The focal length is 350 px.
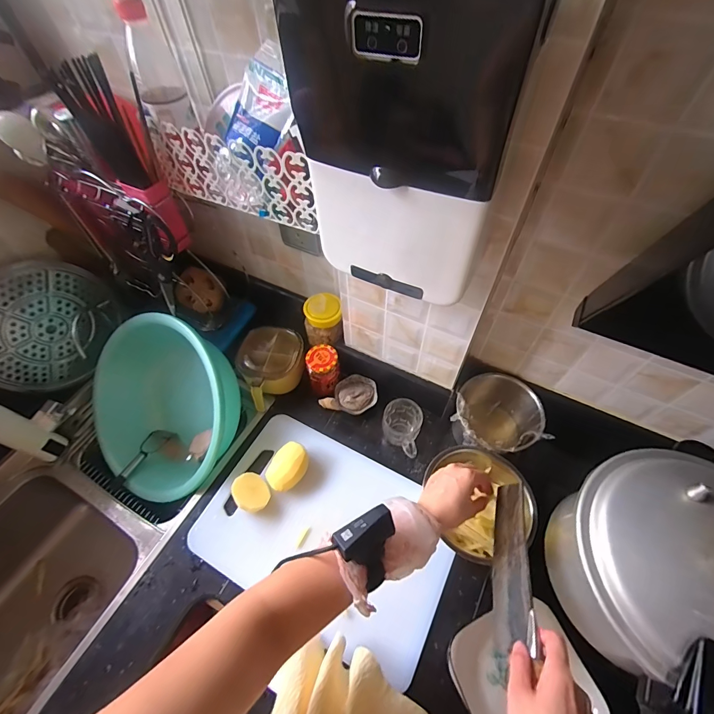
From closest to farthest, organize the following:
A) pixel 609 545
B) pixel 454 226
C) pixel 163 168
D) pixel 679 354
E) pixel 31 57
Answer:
pixel 454 226
pixel 609 545
pixel 679 354
pixel 163 168
pixel 31 57

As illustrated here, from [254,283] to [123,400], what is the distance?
1.346 ft

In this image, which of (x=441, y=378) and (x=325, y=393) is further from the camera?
(x=325, y=393)

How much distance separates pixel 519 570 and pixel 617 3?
586 millimetres

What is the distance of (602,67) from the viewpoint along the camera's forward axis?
0.331 metres

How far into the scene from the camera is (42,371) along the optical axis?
0.753 metres

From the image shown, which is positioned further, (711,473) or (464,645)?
(464,645)

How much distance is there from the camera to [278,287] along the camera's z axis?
88.7cm

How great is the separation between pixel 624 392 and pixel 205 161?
2.478ft

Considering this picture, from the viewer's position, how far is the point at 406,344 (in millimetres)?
653

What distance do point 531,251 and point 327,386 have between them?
462mm

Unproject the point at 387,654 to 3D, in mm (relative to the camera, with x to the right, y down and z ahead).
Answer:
(46, 456, 545)

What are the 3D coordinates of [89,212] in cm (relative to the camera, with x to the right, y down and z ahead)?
(-48.3, -26.1, 64.2)

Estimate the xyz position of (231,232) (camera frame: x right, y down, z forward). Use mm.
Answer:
(-271, -269, 765)

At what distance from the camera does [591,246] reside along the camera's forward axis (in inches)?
17.97

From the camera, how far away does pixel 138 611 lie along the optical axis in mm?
593

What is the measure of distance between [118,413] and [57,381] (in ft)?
0.456

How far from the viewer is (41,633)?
76.5 cm

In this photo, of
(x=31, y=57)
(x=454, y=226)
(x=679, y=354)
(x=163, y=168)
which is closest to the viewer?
(x=454, y=226)

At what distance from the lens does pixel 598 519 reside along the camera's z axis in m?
0.426

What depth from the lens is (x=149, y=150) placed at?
0.521 meters

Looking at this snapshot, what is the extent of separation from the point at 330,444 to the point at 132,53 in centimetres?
66.3

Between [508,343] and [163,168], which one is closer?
[163,168]
